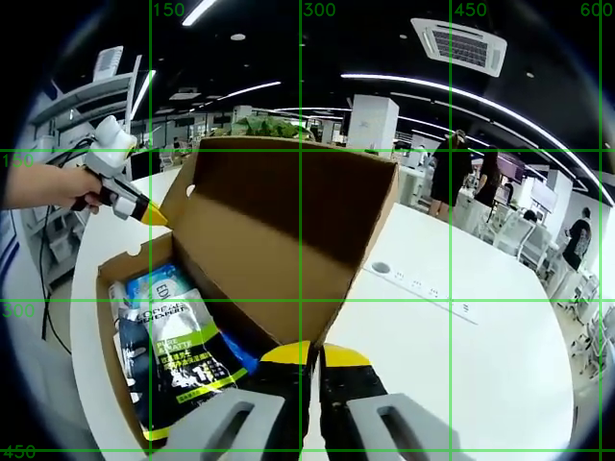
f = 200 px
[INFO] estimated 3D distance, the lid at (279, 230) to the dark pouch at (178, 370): 6.4 inches
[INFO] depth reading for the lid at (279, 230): 7.2 inches
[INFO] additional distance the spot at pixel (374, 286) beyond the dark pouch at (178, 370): 9.5 inches
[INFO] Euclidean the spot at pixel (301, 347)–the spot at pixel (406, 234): 23.0 inches
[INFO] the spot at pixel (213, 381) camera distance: 5.2 inches
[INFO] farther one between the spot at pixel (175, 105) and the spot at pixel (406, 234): The spot at pixel (175, 105)
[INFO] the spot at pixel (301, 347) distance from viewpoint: 3.9 inches
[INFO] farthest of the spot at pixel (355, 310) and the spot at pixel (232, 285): The spot at pixel (355, 310)
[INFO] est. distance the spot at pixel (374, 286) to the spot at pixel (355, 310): 3.1 inches
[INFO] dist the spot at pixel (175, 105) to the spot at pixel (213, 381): 285.2 inches
